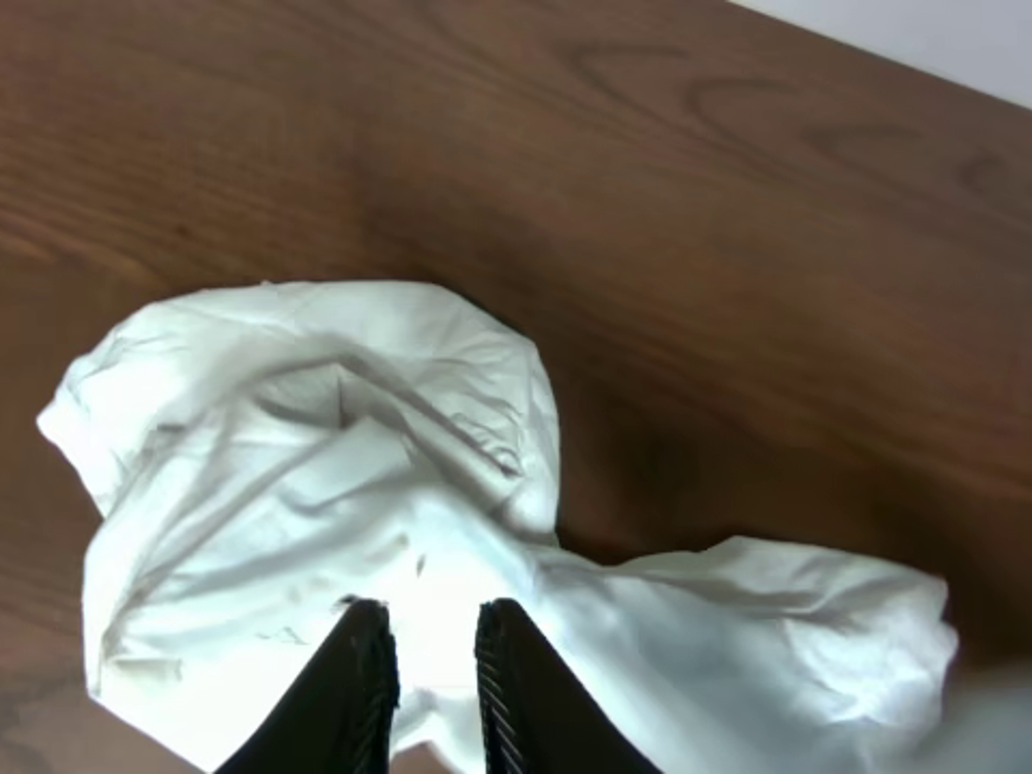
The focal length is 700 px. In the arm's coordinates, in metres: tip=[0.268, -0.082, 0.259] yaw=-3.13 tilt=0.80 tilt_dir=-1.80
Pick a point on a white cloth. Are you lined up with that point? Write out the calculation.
White cloth: pixel (299, 428)
Spot straight below the gripper: (302, 620)
Offset right in the picture: about -0.012 m
Offset up in the picture: about 0.072 m
Picture right, in the arm's axes = (cos(yaw), sin(yaw)) = (cos(-3.13), sin(-3.13)) = (-1.000, -0.012)
Picture up, in the arm's axes = (-sin(yaw), cos(yaw)) = (0.012, -1.000)
Move = offset right * picture right + offset up * picture up = -0.012 * (-1.000, -0.012) + 0.072 * (0.012, -1.000) = (0.013, -0.072) m
Target = tip + move = (0.268, -0.082) + (0.013, -0.072) = (0.281, -0.154) m
Length of the move = sqrt(0.013^2 + (-0.072)^2) = 0.073 m
Lined up (within 0.02 m)? 0.073 >= 0.02, so no
